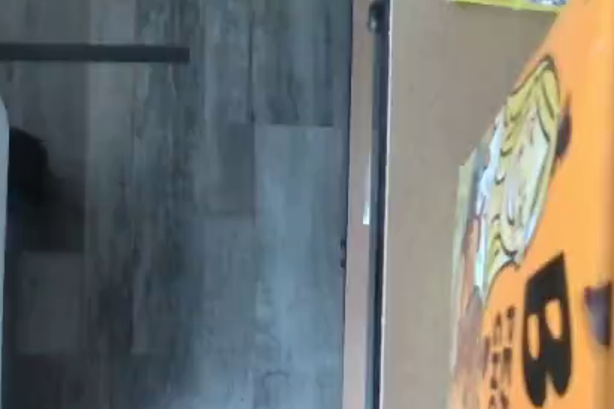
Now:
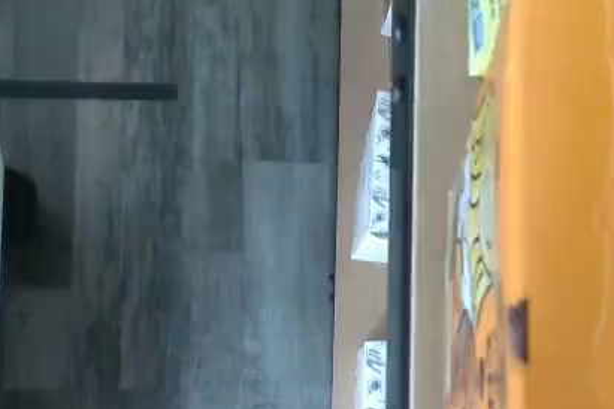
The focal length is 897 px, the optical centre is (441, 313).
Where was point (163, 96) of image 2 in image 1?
[174, 58]
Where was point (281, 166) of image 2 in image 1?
[293, 130]
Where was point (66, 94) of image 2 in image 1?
[77, 57]
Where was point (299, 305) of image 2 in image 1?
[311, 271]
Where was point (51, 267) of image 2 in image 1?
[63, 232]
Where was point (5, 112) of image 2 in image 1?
[17, 76]
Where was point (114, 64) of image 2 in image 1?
[126, 27]
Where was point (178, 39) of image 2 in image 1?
[189, 1]
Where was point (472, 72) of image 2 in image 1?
out of view
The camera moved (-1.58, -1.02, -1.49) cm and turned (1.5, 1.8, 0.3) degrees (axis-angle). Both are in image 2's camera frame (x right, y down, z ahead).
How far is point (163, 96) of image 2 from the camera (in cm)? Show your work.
Match in image 1: (174, 58)
Lens distortion: small
With the camera's turn undone = (174, 58) rotated by (-1.5, -1.8, -0.3) degrees = (144, 82)
Shift in x = 144 − 163 = -19 px
Pixels from centre = 144 − 441 = -297 px
Depth = (focal length × move right − pixels from centre × move ahead) ÷ shift = (897 × (-1.58) − (-297) × (-1.49)) ÷ (-19) = (-1417.26 − 442.53) ÷ (-19) = -1859.79 ÷ (-19) = 97.9 cm
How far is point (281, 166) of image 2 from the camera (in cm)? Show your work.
Match in image 1: (293, 130)
Lens distortion: small
With the camera's turn undone = (293, 130) rotated by (-1.5, -1.8, -0.3) degrees = (264, 154)
Shift in x = 264 − 281 = -17 px
Pixels from centre = 264 − 441 = -177 px
Depth = (focal length × move right − pixels from centre × move ahead) ÷ shift = (897 × (-1.58) − (-177) × (-1.49)) ÷ (-17) = (-1417.26 − 263.73) ÷ (-17) = -1680.99 ÷ (-17) = 98.9 cm
